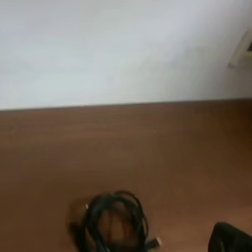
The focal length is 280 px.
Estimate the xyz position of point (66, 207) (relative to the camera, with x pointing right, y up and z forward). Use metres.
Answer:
(-0.121, -0.165, 0.552)

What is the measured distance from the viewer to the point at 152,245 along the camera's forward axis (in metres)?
0.511

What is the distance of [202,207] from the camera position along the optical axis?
65.6cm

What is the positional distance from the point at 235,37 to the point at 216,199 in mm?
522

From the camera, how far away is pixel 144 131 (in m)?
0.822

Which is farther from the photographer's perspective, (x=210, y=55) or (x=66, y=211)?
(x=210, y=55)

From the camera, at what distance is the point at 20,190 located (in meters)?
0.550

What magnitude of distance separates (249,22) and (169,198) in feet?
1.980

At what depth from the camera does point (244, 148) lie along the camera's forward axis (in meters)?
0.888

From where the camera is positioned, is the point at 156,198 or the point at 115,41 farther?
the point at 115,41

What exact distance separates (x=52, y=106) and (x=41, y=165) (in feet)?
0.773

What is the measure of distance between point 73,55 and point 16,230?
45.4 centimetres

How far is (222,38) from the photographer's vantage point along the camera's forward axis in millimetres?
914

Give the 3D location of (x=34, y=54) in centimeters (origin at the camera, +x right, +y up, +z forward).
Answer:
(-22.9, 17.9, 67.9)

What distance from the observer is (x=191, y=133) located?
87.6 cm

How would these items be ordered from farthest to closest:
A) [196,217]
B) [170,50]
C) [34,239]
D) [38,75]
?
[170,50]
[38,75]
[196,217]
[34,239]

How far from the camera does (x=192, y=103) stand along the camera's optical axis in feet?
3.378

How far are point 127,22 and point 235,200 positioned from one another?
509mm

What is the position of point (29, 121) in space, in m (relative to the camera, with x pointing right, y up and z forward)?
(-0.260, 0.012, 0.726)

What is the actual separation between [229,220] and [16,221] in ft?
1.485

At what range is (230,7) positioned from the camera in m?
0.850

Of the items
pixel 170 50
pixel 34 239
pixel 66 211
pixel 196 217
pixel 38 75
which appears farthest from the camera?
pixel 170 50

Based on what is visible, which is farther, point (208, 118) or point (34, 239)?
point (208, 118)
